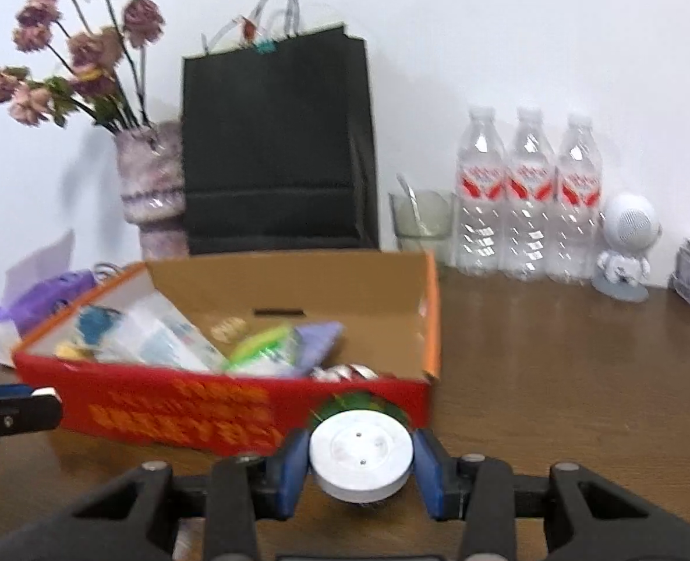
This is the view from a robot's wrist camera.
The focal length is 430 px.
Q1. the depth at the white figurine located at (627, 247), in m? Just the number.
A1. 0.467

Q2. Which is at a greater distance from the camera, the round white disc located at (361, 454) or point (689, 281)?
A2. point (689, 281)

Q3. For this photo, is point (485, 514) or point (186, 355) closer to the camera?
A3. point (485, 514)

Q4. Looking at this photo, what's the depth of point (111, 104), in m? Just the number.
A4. 0.552

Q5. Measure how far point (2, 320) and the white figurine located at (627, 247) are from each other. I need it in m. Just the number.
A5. 0.754

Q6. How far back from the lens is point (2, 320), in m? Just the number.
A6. 0.372

